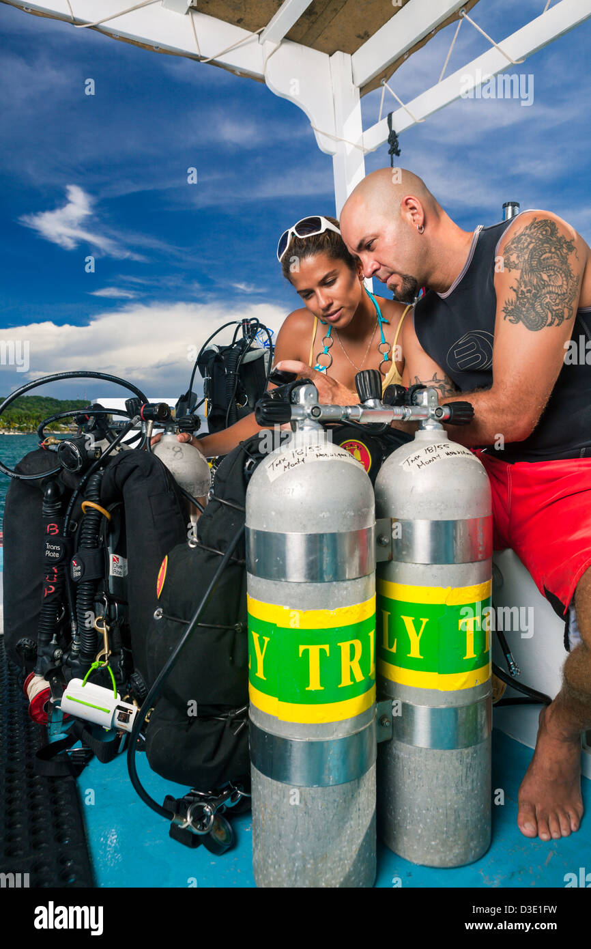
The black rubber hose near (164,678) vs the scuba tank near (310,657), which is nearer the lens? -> The scuba tank
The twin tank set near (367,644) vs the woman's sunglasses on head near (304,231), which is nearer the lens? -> The twin tank set
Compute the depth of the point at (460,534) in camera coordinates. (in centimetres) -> ~95.7 cm
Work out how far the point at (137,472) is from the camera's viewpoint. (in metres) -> ~1.304 m
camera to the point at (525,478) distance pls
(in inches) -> ~49.8 in
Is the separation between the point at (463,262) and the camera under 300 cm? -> Yes
